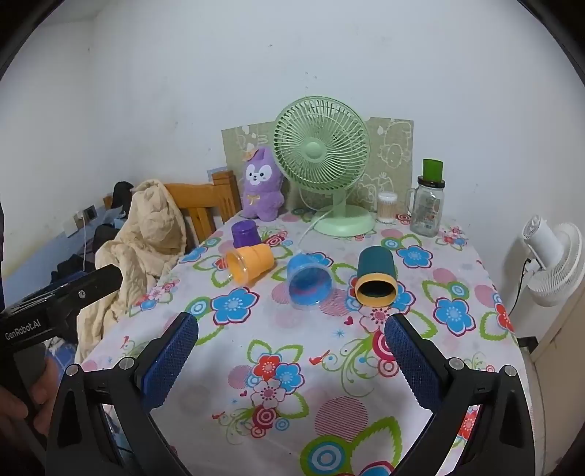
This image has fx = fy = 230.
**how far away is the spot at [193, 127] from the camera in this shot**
67.4 cm, roughly.

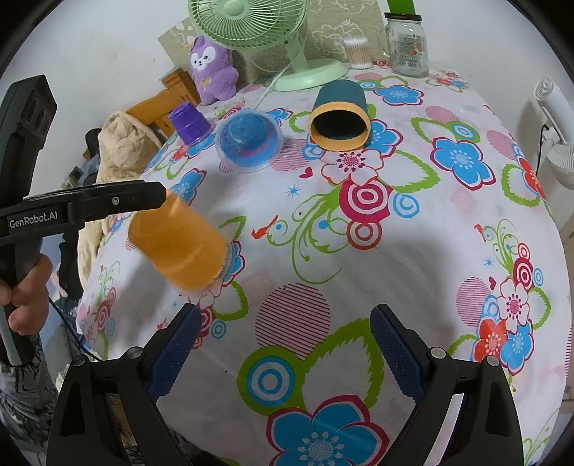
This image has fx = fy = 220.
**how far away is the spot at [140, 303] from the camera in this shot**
22.3 cm, roughly.

